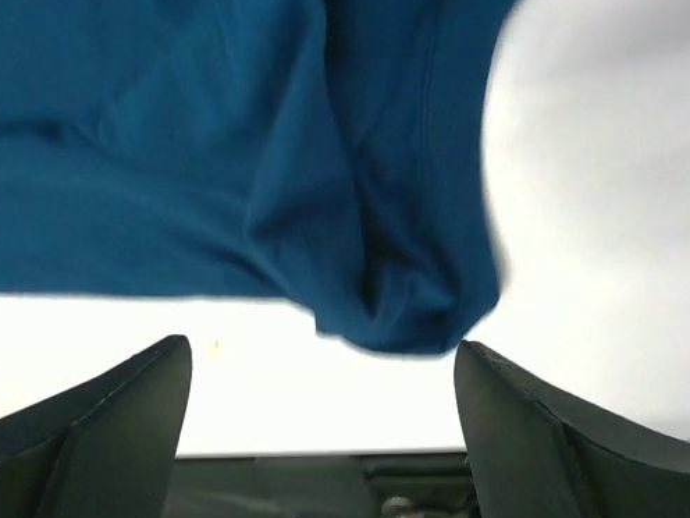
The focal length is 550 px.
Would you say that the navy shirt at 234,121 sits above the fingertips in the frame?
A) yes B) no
A
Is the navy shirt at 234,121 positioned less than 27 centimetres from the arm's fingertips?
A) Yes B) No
A
